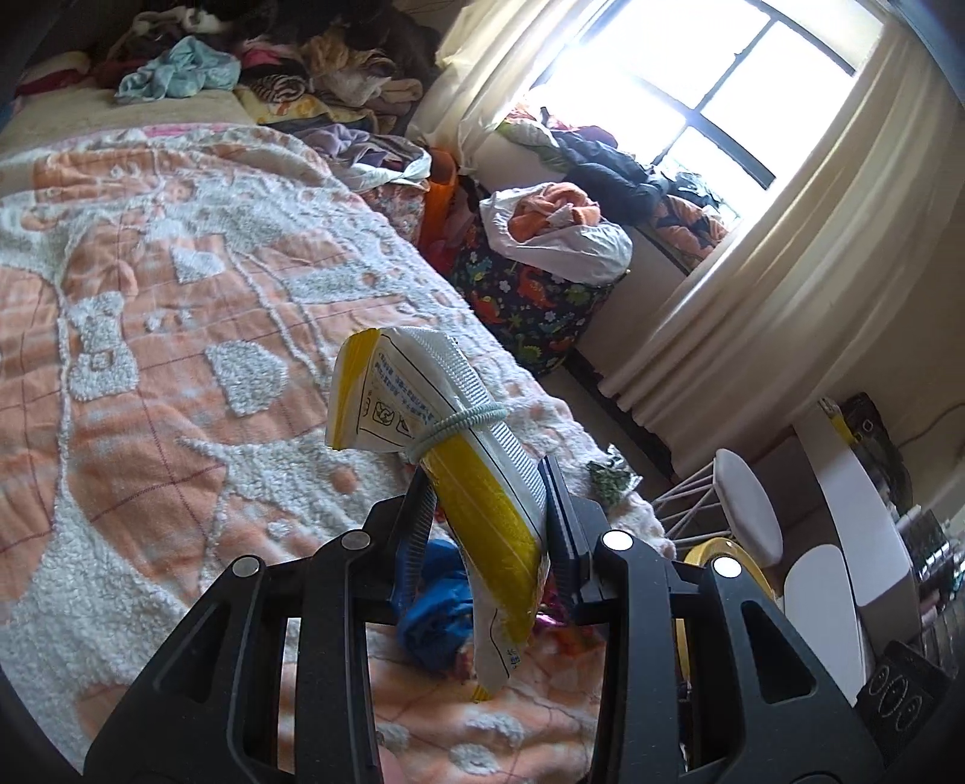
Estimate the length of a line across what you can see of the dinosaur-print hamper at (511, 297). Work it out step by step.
Actual span ~ 49.0 cm
Opposite edges: (450, 272), (585, 329)
Apparent span = sqrt((585 - 450)**2 + (329 - 272)**2) = 147 px
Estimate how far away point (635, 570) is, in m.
0.065
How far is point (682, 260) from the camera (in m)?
1.179
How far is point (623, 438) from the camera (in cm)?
140.3
